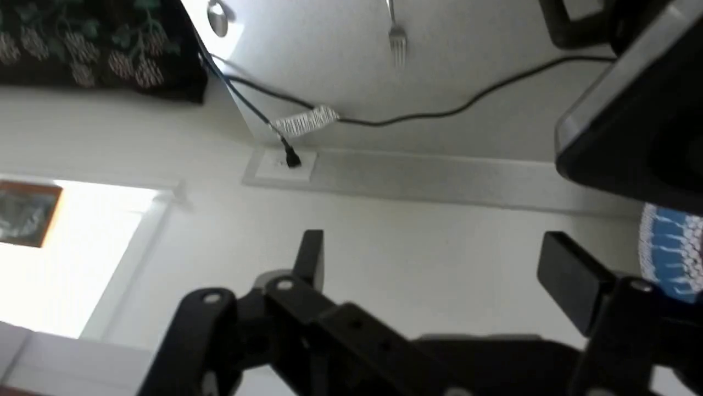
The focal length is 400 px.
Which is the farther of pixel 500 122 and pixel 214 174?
pixel 214 174

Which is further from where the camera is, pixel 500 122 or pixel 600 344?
pixel 500 122

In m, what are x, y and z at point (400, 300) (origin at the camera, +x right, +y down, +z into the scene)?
(0.083, 0.181, 0.722)

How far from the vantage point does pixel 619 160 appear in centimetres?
26.2

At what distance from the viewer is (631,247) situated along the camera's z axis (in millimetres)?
702

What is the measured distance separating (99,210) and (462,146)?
820 mm

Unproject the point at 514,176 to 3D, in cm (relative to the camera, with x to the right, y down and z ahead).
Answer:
(31.4, -4.4, 78.9)

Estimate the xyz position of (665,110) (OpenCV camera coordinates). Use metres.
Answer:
(0.172, -0.049, 0.223)

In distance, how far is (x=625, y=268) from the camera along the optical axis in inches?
27.01

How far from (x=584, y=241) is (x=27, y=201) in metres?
1.219

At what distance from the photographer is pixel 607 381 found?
7.2 centimetres

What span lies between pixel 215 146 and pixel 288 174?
0.225m

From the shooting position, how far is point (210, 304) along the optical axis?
0.340 ft

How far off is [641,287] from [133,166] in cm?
106.7

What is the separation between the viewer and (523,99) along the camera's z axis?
25.82 inches

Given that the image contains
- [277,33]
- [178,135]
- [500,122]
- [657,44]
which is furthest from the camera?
[178,135]

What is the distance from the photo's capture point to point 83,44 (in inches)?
39.55

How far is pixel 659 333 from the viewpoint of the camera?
0.092m

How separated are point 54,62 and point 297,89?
0.794 metres

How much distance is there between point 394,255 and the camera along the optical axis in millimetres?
763

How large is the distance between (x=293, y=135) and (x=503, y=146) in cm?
40.5

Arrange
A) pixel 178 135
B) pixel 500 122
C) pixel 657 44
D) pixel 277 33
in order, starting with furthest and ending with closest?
pixel 178 135, pixel 500 122, pixel 277 33, pixel 657 44

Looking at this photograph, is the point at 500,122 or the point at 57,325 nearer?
the point at 500,122
